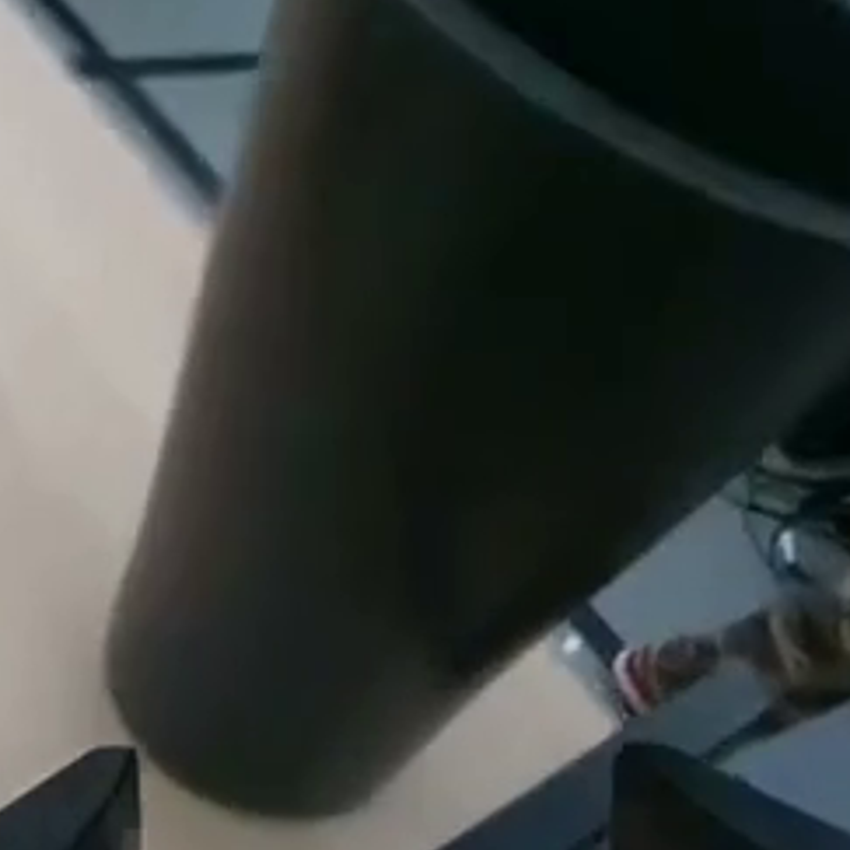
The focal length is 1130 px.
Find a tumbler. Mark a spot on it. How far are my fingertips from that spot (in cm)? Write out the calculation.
Where the fingertips would meet: pixel (372, 789), depth: about 10.9 cm
Tumbler: pixel (501, 379), depth: about 11.0 cm
Forward = object depth - fingertip depth = 11.0 - 10.9 = 0.1 cm
Right of the fingertips: about 1.3 cm
Down from the fingertips: about -4.0 cm
Distance = sqrt(forward^2 + right^2 + down^2) = sqrt(0.1^2 + 1.3^2 + (-4.0)^2) = 4.2 cm
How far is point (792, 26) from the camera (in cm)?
13.6
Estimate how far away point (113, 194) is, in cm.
27.8
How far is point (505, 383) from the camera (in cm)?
11.0
